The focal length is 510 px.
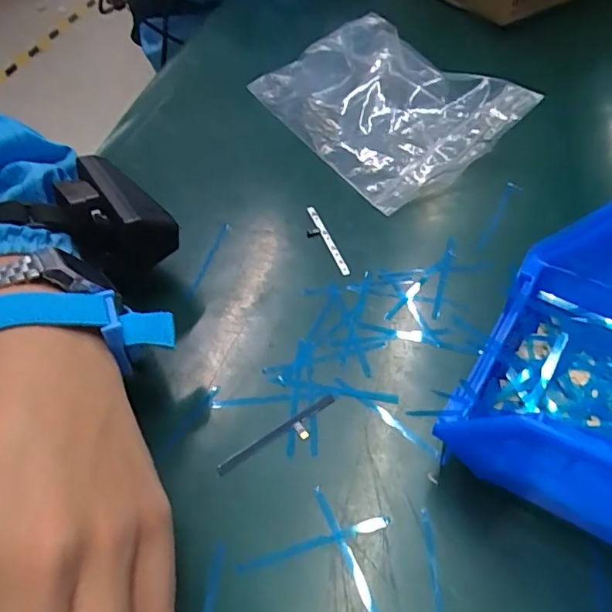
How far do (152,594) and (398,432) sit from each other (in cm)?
11.4

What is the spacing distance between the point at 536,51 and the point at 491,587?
21.33 inches

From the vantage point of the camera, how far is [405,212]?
31.4 centimetres

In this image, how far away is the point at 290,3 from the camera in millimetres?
594

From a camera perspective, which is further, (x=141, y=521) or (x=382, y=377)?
(x=382, y=377)

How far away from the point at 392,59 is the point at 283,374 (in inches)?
10.98

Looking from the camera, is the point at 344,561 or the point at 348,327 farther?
the point at 348,327

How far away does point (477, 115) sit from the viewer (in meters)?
0.322

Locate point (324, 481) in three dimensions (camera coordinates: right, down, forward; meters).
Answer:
(0.008, 0.073, 0.215)

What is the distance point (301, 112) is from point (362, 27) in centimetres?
10.9

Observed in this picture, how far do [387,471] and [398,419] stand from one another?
0.025 meters

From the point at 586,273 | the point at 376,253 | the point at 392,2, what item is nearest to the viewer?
the point at 586,273

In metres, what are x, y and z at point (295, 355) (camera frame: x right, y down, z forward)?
(-0.005, 0.025, 0.255)

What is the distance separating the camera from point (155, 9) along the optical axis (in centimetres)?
72.0

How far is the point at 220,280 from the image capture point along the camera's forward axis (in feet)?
0.971

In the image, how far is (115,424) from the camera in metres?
0.185

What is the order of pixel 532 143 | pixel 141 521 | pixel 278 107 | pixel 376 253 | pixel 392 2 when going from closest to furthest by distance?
pixel 141 521 < pixel 376 253 < pixel 532 143 < pixel 278 107 < pixel 392 2

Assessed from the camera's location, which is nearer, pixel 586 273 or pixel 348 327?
pixel 586 273

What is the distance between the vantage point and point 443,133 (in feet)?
1.072

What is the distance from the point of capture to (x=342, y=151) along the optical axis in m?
0.348

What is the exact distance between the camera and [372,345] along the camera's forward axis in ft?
0.841

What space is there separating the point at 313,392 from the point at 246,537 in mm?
69

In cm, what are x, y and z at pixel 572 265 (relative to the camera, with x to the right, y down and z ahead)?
(11.5, -1.7, 22.2)
